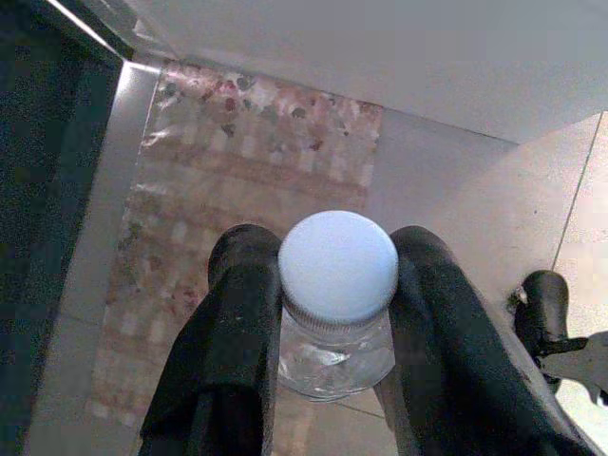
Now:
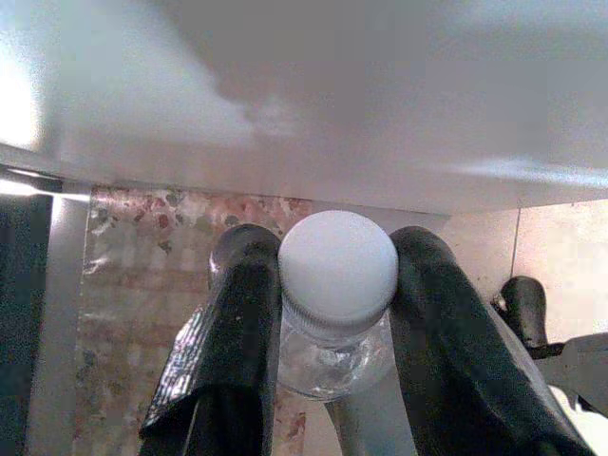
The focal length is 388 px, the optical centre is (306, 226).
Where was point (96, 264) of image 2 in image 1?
[156, 137]
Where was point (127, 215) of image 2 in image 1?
[195, 92]
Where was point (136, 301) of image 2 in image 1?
[189, 180]
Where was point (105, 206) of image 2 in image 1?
[174, 81]
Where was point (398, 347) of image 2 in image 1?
on the gripper
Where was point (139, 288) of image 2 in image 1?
[195, 167]
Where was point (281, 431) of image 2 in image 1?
hidden
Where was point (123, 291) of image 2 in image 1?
[178, 167]
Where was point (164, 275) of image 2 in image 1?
[222, 158]
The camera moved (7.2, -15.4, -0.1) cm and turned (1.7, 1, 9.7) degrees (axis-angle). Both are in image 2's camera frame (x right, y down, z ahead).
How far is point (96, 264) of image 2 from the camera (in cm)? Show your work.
In image 1: (156, 137)
Lens distortion: small
Corrected for the turn = (156, 137) rotated by (-1.7, -1, -9.7) degrees = (137, 175)
Disparity in y = 175 - 264 = -89 px
Pixels from centre = 175 - 226 = -51 px
Depth = (focal length * move down - pixels from centre * move ahead) / disparity = (388 * (-15.4) - (-51) * (-0.1)) / (-89) = (-5975.2 - 5.1) / (-89) = -5980.3 / (-89) = 67.2 cm
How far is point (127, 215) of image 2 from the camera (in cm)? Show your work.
In image 1: (195, 92)
Lens distortion: small
Corrected for the turn = (195, 92) rotated by (-1.7, -1, -9.7) degrees = (169, 125)
Disparity in y = 125 - 215 = -90 px
Pixels from centre = 125 - 226 = -101 px
Depth = (focal length * move down - pixels from centre * move ahead) / disparity = (388 * (-15.4) - (-101) * (-0.1)) / (-90) = (-5975.2 - 10.1) / (-90) = -5985.3 / (-90) = 66.5 cm
